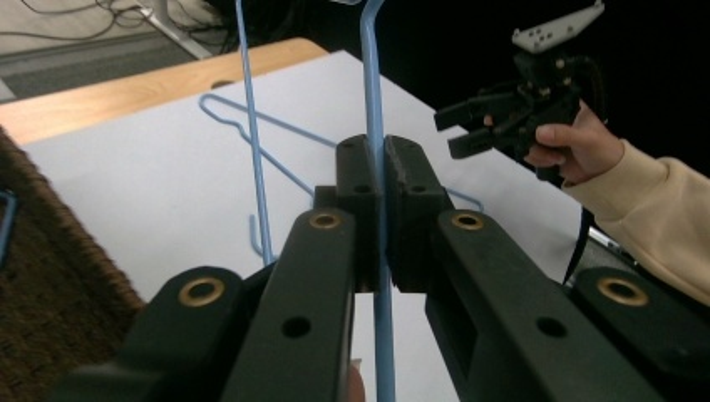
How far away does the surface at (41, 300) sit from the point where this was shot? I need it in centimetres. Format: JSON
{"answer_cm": 26.2}

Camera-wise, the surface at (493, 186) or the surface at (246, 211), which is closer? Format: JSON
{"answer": "surface at (246, 211)"}

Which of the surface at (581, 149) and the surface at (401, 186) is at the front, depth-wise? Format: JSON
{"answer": "surface at (401, 186)"}

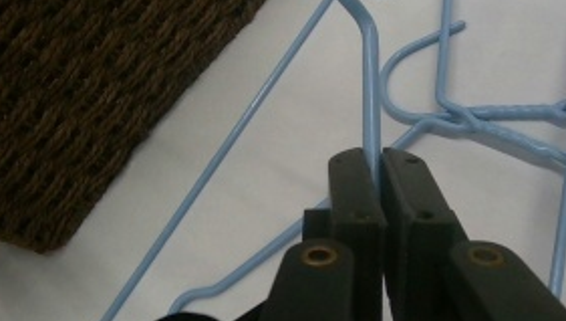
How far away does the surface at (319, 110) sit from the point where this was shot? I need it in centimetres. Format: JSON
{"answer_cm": 23.4}

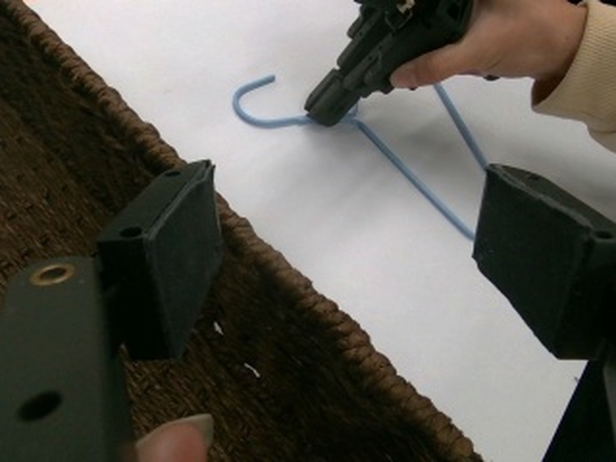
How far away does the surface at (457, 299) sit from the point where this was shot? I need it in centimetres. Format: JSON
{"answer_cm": 27.2}

